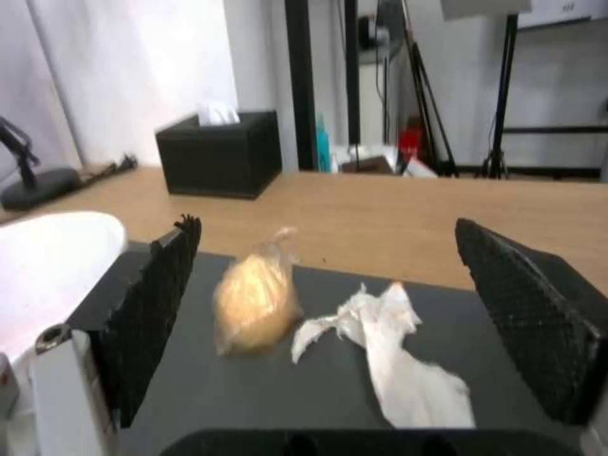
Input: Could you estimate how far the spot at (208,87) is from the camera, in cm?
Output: Somewhere near 63.5 centimeters.
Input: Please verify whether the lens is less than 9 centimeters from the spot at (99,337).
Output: yes
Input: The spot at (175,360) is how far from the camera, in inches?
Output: Around 11.4 inches.
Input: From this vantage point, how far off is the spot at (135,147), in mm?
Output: The depth is 768 millimeters.
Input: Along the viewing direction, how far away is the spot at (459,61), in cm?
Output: I'd estimate 228.0 centimeters.
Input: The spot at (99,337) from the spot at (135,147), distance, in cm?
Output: ~81.1 centimeters
